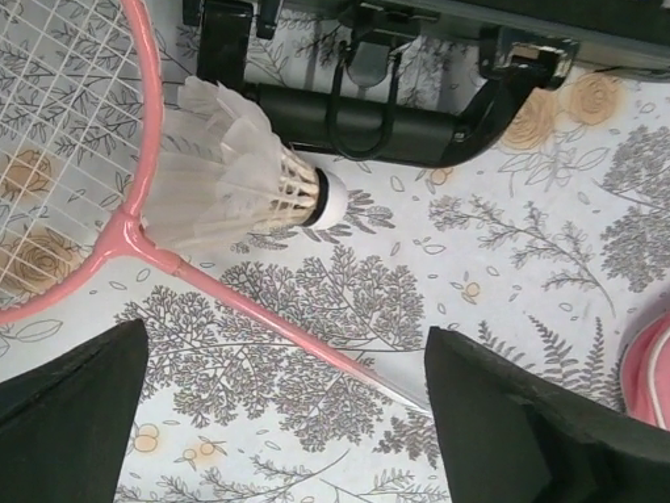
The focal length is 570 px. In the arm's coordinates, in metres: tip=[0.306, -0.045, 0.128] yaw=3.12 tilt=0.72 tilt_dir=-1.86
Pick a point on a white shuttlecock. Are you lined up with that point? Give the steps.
White shuttlecock: pixel (237, 185)
Where the gripper would land if it went straight down: (229, 263)
Error right in the picture ~ -0.005 m
Error up in the picture ~ 0.038 m
Picture right, in the arm's axes = (cos(yaw), sin(yaw)) = (cos(3.12), sin(3.12)) = (-1.000, 0.022)
Picture up, in the arm's axes = (-sin(yaw), cos(yaw)) = (-0.022, -1.000)
Move = error right * picture right + error up * picture up = -0.005 * (-1.000, 0.022) + 0.038 * (-0.022, -1.000) = (0.004, -0.038) m
New position = tip + move = (0.306, -0.045) + (0.004, -0.038) = (0.310, -0.083) m
Distance to move = sqrt(0.004**2 + (-0.038)**2) = 0.038 m
Lined up (within 0.02 m)? 0.038 >= 0.02, so no
